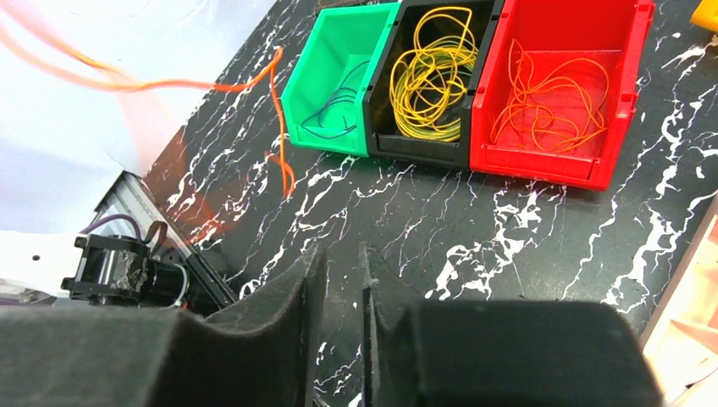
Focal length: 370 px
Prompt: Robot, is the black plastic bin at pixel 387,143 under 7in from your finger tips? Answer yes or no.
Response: No.

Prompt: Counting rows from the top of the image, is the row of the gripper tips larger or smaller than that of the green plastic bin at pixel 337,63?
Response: Larger.

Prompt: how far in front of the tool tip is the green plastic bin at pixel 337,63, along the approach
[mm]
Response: 414

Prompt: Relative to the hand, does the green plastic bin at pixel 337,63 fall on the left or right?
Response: left

